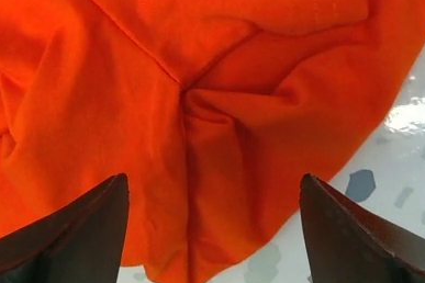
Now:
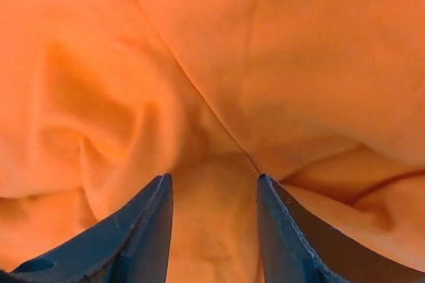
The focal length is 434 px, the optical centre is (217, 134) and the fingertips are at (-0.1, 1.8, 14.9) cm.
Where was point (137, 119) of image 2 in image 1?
[47, 47]
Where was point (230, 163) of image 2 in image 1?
[140, 71]
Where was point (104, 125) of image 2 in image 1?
[19, 63]
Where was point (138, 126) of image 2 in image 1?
[48, 50]
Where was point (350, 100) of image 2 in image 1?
out of view
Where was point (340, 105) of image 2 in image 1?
out of view
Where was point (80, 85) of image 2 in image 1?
out of view
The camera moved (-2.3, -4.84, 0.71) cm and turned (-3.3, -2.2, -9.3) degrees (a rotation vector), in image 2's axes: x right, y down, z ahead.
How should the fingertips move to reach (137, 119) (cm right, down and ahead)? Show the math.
In image 1: (47, 47)
Lens distortion: small
With the camera's turn undone = (47, 47) rotated by (3.3, 2.2, 9.3) degrees = (82, -3)
Disparity in y = -3 - 119 = -122 px
Pixels from centre = -3 - 134 = -137 px
Depth = (focal length * move down - pixels from centre * move ahead) / disparity = (434 * (-4.84) - (-137) * 0.71) / (-122) = (-2100.56 - (-97.27)) / (-122) = -2003.29 / (-122) = 16.4 cm
Right of the camera = (x - centre x) * depth / focal length = (137 - 217) * 16.4 / 434 = -3.0 cm
Down from the camera = (y - centre y) * depth / focal length = (119 - 134) * 16.4 / 434 = -0.6 cm
Offset = (right, down, depth) - fingertips = (-3.0, -0.6, 16.4) - (-0.1, 1.8, 14.9) = (-2.9, -2.4, 1.5) cm
Is that point where the fingertips would close? no
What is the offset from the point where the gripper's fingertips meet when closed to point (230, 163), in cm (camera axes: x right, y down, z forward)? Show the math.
In image 1: (140, 71)
Lens distortion: small
With the camera's turn undone = (140, 71) rotated by (3.3, 2.2, 9.3) degrees = (170, 35)
Disparity in y = 35 - 163 = -128 px
Pixels from centre = 35 - 134 = -99 px
Depth = (focal length * move down - pixels from centre * move ahead) / disparity = (434 * (-4.84) - (-99) * 0.71) / (-128) = (-2100.56 - (-70.29)) / (-128) = -2030.27 / (-128) = 15.9 cm
Right of the camera = (x - centre x) * depth / focal length = (230 - 217) * 15.9 / 434 = 0.5 cm
Down from the camera = (y - centre y) * depth / focal length = (163 - 134) * 15.9 / 434 = 1.1 cm
Offset = (right, down, depth) - fingertips = (0.5, 1.1, 15.9) - (-0.1, 1.8, 14.9) = (0.6, -0.7, 1.0) cm
Is that point where the fingertips would close? maybe
